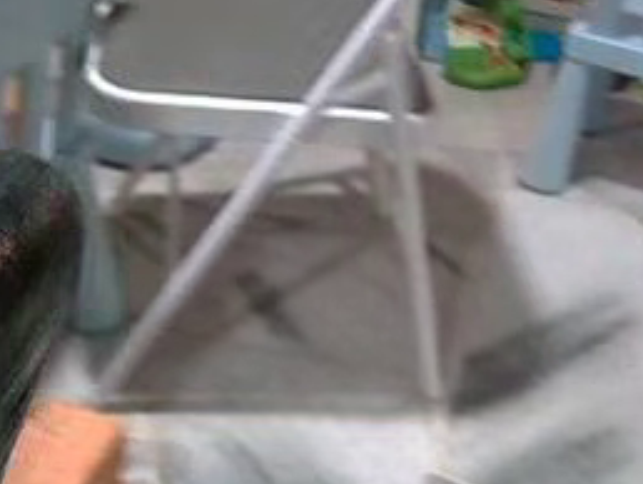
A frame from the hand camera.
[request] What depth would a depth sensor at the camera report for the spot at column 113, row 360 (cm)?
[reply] 109.0 cm
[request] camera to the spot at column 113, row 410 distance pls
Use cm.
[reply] 111.6 cm
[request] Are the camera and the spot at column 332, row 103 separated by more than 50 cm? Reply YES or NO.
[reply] YES
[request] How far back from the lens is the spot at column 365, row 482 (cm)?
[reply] 107.0 cm
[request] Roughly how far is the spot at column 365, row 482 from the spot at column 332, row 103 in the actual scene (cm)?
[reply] 40.4 cm
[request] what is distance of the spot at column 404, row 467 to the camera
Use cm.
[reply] 109.4 cm
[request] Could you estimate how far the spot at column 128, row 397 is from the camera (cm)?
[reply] 113.2 cm
